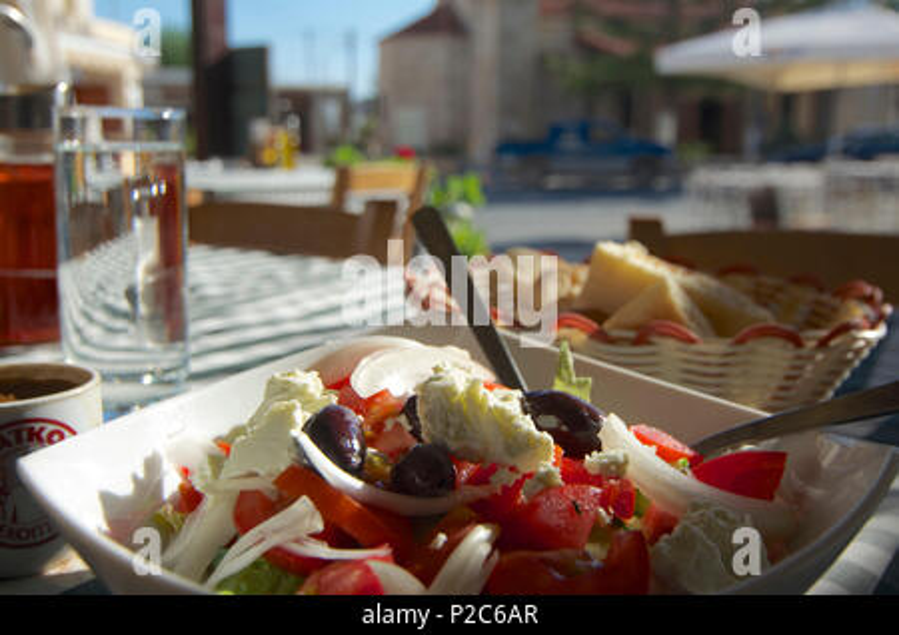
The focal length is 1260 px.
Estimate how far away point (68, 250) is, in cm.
56.4
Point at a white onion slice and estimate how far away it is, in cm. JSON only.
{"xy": [688, 486], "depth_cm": 39.2}
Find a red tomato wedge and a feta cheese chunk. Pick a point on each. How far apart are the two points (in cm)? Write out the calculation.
Red tomato wedge: at (574, 572), depth ≈ 35.9 cm
Feta cheese chunk: at (480, 422), depth ≈ 37.1 cm
Offset in the image plane ≈ 4.9 cm
Depth offset = 37.1 − 35.9 = 1.2 cm
Distance = √(offset in the image plane² + depth offset²) = √(4.9² + 1.2²) = 5.0 cm
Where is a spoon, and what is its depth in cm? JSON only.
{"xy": [474, 300], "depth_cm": 48.8}
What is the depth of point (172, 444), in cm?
42.1
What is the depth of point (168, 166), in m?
0.577
